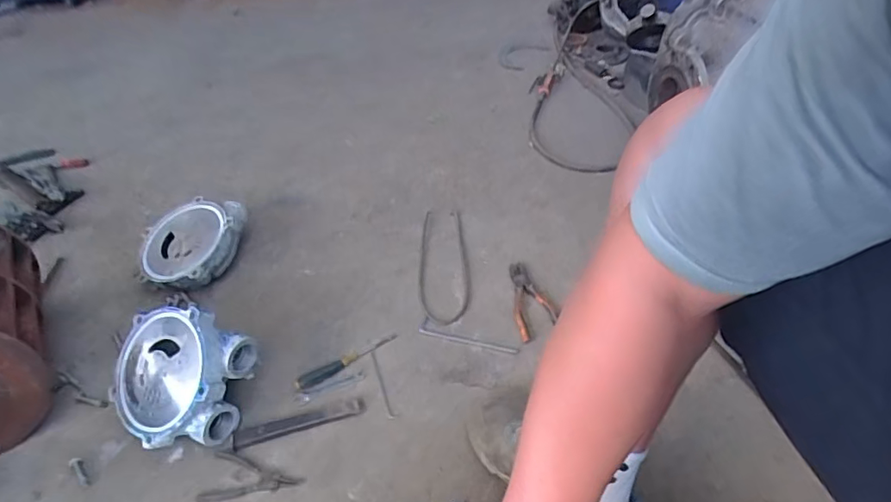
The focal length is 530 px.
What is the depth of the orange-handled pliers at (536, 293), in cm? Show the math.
Opposite edges: (509, 265), (532, 338)
True size across the line of sight ≈ 14.9 cm
Size in the image = √((532 − 509)² + (338 − 265)²) = 77 px
Distance from the camera = focal length × true size / size in the image = 530 × 14.9 / 77 = 102.6 cm
